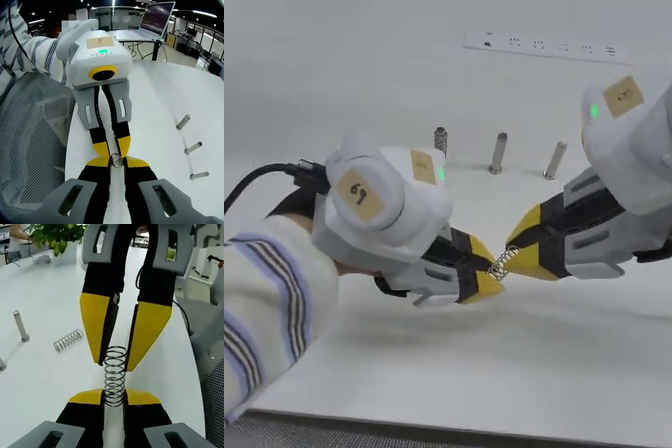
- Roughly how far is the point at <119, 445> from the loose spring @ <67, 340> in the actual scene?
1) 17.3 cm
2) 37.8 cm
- 1
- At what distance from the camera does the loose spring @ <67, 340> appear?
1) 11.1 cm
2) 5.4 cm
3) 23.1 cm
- 3
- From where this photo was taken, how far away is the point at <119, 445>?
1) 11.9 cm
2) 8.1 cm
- 1
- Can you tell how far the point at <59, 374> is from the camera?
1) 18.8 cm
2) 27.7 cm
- 1
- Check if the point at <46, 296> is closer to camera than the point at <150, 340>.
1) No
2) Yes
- 1
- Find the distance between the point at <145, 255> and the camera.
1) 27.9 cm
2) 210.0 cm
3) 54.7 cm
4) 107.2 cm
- 4
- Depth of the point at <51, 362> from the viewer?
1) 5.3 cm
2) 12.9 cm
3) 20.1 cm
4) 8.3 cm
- 3
